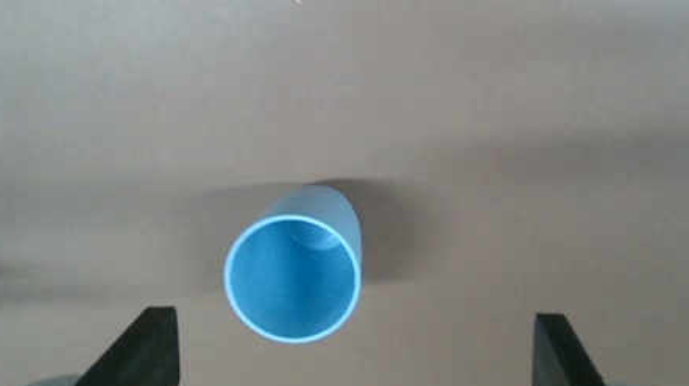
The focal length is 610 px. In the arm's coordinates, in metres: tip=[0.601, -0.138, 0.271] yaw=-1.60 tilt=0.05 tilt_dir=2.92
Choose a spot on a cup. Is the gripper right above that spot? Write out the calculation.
Cup: at (295, 277)
Going straight down, the gripper lands at: (384, 148)
Gap right in the picture: about -0.064 m
Gap up in the picture: about -0.084 m
Picture right, in the arm's axes = (cos(yaw), sin(yaw)) = (cos(-1.60), sin(-1.60)) = (-0.029, -1.000)
Picture up, in the arm's axes = (-sin(yaw), cos(yaw)) = (1.000, -0.029)
Move = gap right * picture right + gap up * picture up = -0.064 * (-0.029, -1.000) + (-0.084) * (1.000, -0.029) = (-0.082, 0.066) m
Target = tip + move = (0.601, -0.138) + (-0.082, 0.066) = (0.519, -0.072) m
Distance to move = sqrt((-0.082)^2 + 0.066^2) = 0.105 m
Lined up (within 0.02 m)? 0.105 >= 0.02, so no
